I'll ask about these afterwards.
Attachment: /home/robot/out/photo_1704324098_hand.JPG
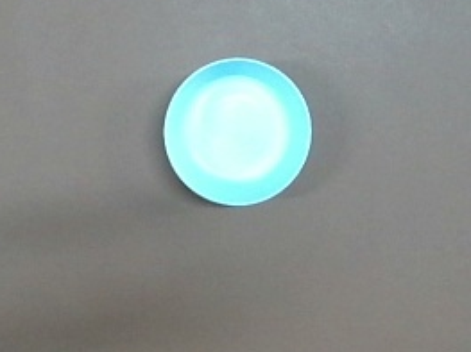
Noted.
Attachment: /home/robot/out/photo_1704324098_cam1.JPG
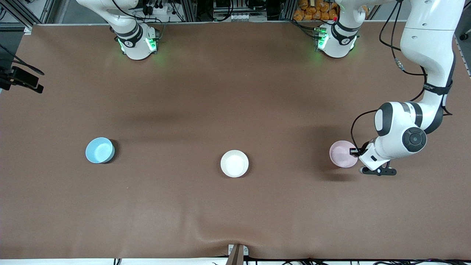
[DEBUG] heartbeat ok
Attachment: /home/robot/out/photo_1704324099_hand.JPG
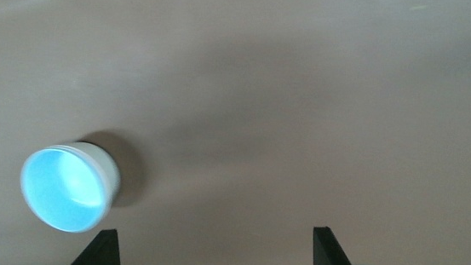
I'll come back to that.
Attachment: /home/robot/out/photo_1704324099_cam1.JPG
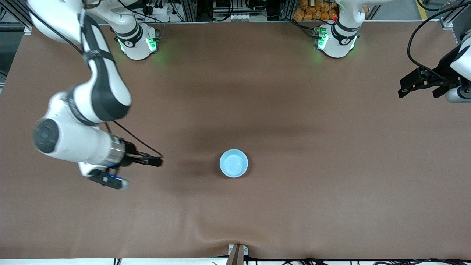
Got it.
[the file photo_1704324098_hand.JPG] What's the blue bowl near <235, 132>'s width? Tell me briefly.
12.4 centimetres, roughly.
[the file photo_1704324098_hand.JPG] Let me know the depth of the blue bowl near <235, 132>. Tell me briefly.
About 60.1 centimetres.
